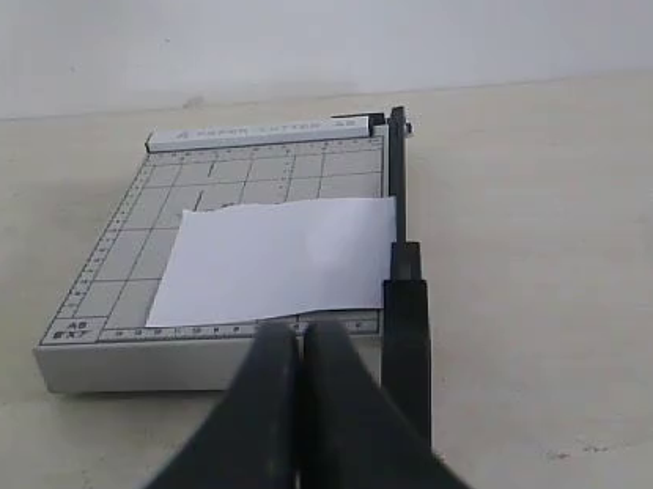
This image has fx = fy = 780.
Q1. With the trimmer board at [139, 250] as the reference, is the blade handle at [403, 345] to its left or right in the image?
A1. right

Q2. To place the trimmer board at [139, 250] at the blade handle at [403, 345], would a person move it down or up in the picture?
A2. down

